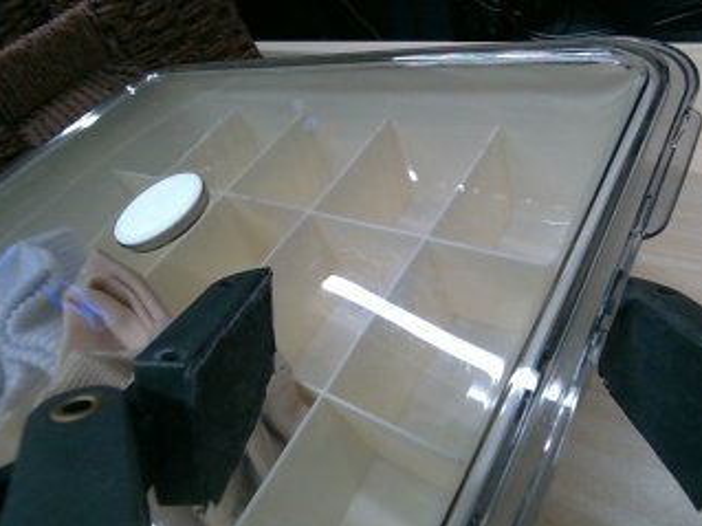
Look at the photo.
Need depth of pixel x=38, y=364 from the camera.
Maybe 0.184m.

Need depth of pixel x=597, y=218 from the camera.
Maybe 0.111m.

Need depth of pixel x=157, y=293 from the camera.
Maybe 0.191m.

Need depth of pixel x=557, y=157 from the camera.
Maybe 0.183m.

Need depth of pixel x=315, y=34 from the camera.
Maybe 1.363m.

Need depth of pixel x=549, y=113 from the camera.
Maybe 0.172m.

